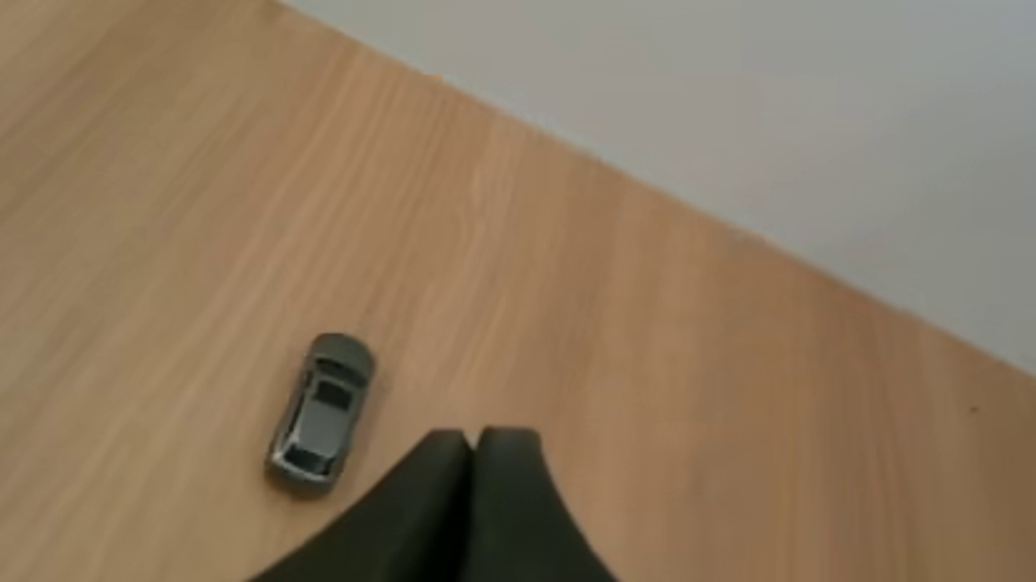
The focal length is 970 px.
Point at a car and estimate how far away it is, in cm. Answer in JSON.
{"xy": [315, 431], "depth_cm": 34.1}
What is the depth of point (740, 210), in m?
0.567
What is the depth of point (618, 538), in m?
0.396
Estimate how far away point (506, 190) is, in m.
0.502
